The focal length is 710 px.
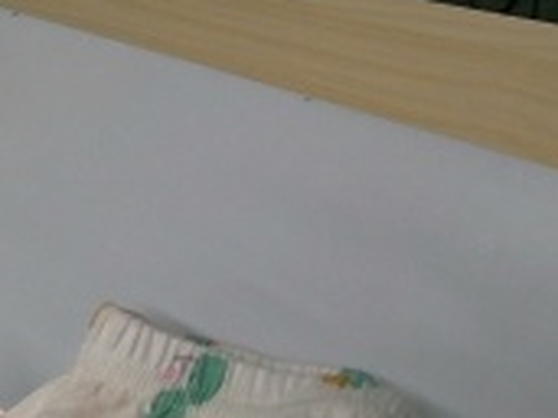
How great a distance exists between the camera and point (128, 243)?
10.15 inches

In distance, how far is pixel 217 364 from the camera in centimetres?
18.7

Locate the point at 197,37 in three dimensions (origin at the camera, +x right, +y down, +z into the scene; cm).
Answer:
(-4.3, -8.9, 37.7)

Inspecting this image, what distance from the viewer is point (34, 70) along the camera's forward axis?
0.351m

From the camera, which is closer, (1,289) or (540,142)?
(1,289)

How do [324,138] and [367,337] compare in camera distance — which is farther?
[324,138]

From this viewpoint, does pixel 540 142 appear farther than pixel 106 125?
No

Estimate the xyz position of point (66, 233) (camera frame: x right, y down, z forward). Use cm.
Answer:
(-8.2, 1.0, 26.9)

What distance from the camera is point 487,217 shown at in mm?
231

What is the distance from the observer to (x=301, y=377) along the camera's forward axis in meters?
0.184

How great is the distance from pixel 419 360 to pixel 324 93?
0.156 metres

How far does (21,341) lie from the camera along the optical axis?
0.779ft

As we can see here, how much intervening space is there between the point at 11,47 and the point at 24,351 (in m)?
0.200

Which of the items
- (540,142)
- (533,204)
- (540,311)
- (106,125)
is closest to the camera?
(540,311)

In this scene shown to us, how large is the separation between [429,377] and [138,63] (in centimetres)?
20.8

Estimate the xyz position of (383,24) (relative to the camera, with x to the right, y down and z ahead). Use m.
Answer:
(0.049, -0.087, 0.349)

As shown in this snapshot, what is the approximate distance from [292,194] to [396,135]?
0.146 feet

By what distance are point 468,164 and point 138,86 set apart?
0.502 ft

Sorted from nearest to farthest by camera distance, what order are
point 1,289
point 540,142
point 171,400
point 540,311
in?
point 171,400
point 540,311
point 1,289
point 540,142

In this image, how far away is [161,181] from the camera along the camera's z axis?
0.908ft

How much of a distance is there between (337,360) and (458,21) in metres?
0.194

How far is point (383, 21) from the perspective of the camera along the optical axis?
350mm

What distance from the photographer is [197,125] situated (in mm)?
294
